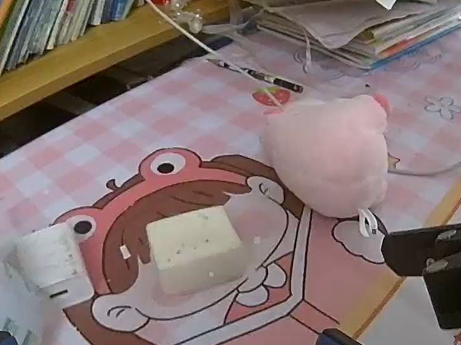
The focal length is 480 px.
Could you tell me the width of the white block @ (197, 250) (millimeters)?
I'd put it at 53 mm.
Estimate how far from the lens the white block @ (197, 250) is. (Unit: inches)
About 11 in.
